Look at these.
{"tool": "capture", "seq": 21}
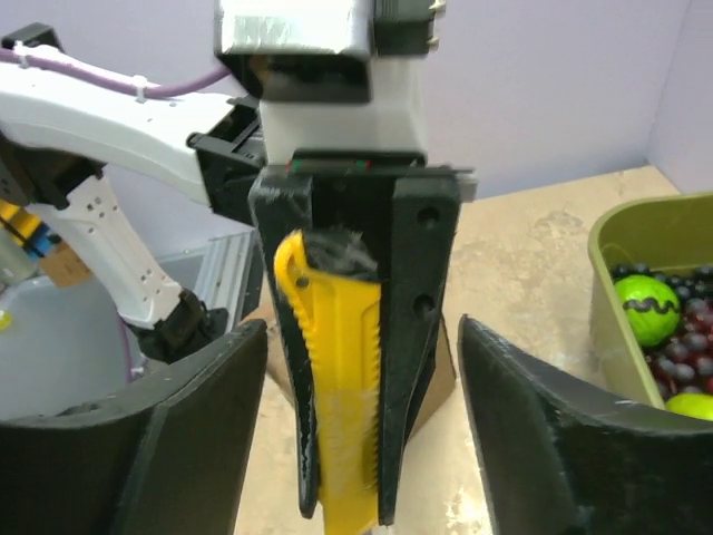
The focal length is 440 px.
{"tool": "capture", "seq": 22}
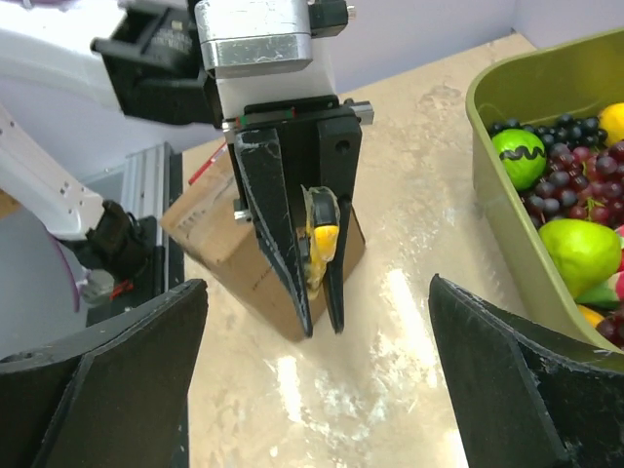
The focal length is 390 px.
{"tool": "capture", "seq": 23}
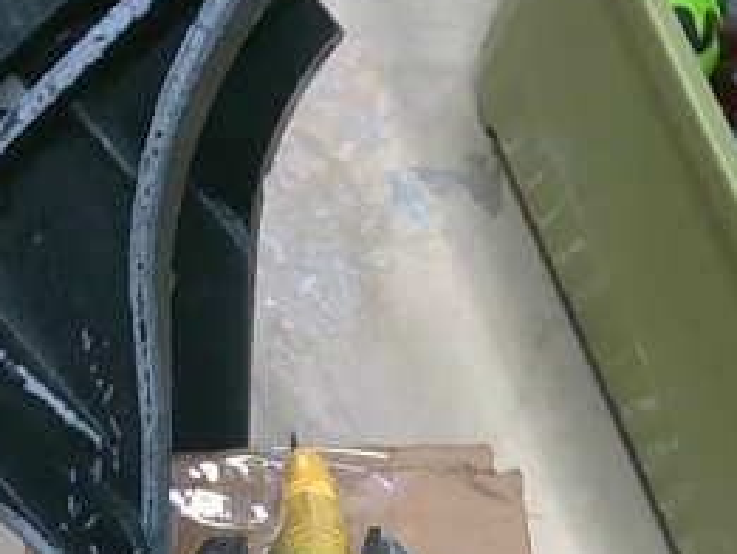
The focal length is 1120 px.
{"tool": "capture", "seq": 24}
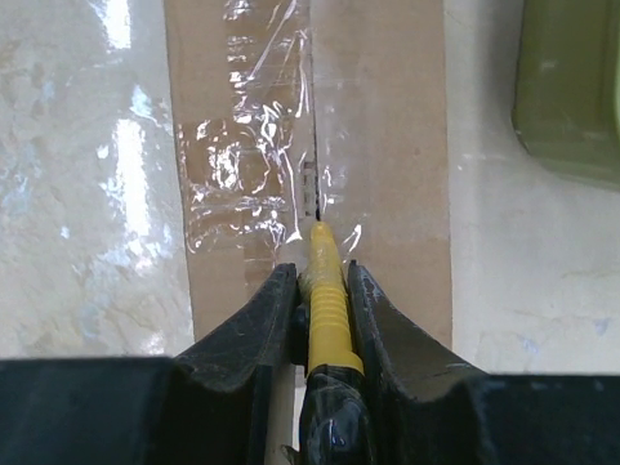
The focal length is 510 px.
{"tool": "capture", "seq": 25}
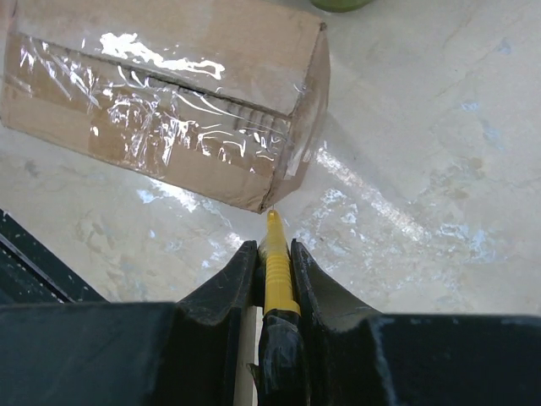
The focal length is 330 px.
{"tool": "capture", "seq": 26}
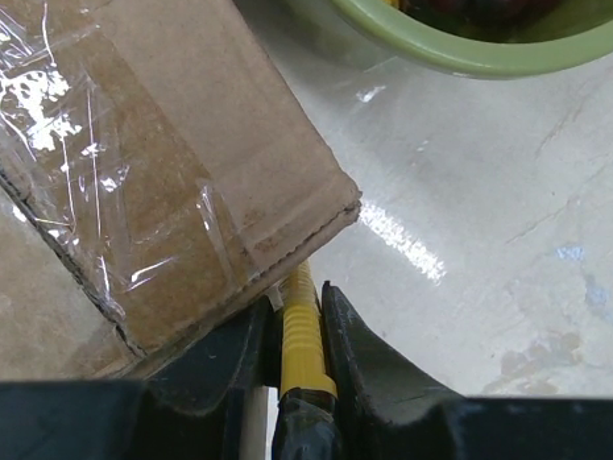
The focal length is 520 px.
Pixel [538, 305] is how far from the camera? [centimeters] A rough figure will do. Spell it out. Thirty-five centimetres.
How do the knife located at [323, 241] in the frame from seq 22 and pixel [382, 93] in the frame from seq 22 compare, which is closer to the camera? The knife located at [323, 241] in the frame from seq 22.
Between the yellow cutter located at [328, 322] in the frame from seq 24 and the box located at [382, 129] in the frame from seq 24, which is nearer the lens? The yellow cutter.
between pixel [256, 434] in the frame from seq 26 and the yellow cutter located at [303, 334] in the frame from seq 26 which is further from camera The yellow cutter located at [303, 334] in the frame from seq 26.
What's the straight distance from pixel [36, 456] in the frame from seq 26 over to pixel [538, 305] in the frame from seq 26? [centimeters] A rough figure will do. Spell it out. Thirty-six centimetres.
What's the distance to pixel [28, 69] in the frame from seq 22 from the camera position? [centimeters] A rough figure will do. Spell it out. Twenty-seven centimetres.
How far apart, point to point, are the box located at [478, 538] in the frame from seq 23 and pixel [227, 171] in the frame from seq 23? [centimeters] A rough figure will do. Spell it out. Ten centimetres.
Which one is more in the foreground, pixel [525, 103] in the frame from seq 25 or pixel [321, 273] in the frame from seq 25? Pixel [321, 273] in the frame from seq 25.
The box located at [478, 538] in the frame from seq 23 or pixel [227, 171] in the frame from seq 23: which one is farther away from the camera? Pixel [227, 171] in the frame from seq 23.
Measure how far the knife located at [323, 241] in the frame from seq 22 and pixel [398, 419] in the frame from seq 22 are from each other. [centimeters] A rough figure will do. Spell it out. Thirty-six centimetres.
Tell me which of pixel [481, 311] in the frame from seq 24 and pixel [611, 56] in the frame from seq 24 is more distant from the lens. Pixel [481, 311] in the frame from seq 24.
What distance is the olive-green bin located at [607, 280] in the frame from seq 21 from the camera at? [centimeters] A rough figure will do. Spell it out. Forty-one centimetres.
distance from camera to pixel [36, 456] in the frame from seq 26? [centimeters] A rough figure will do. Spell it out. Three centimetres.
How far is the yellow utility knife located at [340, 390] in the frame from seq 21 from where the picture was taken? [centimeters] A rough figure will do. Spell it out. Fifteen centimetres.
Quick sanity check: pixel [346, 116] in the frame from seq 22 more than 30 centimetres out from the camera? Nope.
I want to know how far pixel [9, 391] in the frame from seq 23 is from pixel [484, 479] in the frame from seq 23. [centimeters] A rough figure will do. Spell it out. Ten centimetres.
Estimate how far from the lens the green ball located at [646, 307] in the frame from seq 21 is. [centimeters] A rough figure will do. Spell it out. Forty-five centimetres.
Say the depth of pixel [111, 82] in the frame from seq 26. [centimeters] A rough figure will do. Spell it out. Nine centimetres.
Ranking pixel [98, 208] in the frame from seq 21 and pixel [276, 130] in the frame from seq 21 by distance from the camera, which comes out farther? Pixel [98, 208] in the frame from seq 21.
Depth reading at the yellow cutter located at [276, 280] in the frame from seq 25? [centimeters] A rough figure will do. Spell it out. Ten centimetres.
